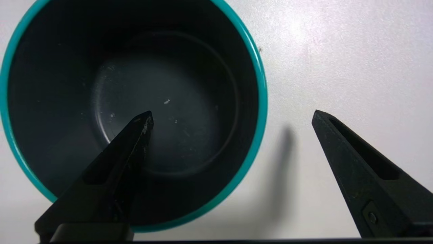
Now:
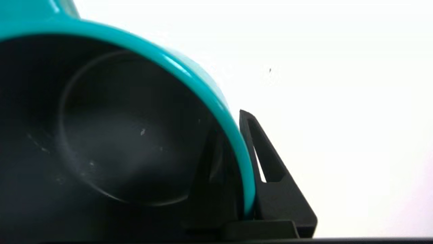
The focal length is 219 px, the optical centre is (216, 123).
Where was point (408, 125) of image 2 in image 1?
[389, 105]
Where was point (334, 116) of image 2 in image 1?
[320, 98]
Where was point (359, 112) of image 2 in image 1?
[343, 94]
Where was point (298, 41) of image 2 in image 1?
[284, 31]
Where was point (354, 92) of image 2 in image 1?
[337, 75]
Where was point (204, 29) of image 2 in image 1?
hidden
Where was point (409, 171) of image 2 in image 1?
[392, 148]
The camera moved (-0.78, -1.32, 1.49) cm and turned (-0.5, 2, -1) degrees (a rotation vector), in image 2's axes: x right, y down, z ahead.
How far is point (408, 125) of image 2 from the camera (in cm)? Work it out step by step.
Same point in image 1: (389, 105)
Lens distortion: small
With the camera's turn undone = (389, 105) rotated by (0.5, -2, 1) degrees = (377, 106)
Parallax in x = 377 - 408 = -31 px
Pixels from centre = 377 - 216 = 161 px
Depth = (focal length * move right - pixels from centre * move ahead) / parallax = (219 * (-0.78) - 161 * 1.49) / (-31) = (-170.82 - 239.89) / (-31) = -410.71 / (-31) = 13.2 cm
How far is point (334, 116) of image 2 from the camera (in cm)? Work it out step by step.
Same point in image 1: (320, 98)
Lens distortion: small
With the camera's turn undone = (320, 98) rotated by (0.5, -2, 1) degrees = (311, 98)
Parallax in x = 311 - 334 = -23 px
Pixels from centre = 311 - 216 = 95 px
Depth = (focal length * move right - pixels from centre * move ahead) / parallax = (219 * (-0.78) - 95 * 1.49) / (-23) = (-170.82 - 141.55) / (-23) = -312.37 / (-23) = 13.6 cm
